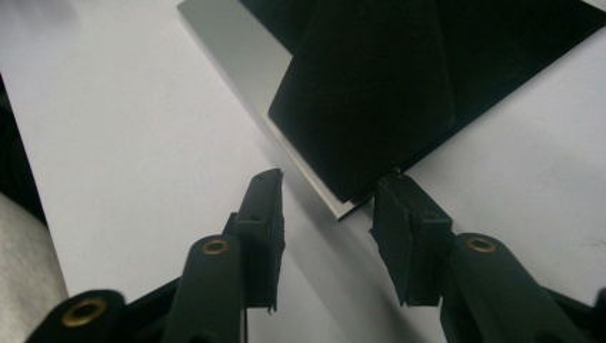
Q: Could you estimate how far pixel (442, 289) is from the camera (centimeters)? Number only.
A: 7.0
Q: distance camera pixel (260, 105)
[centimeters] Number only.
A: 14.2
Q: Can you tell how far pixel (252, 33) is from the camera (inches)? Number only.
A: 6.4
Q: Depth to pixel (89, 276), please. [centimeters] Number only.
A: 12.8
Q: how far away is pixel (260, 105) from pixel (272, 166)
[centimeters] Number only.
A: 3.2
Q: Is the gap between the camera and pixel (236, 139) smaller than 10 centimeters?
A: no
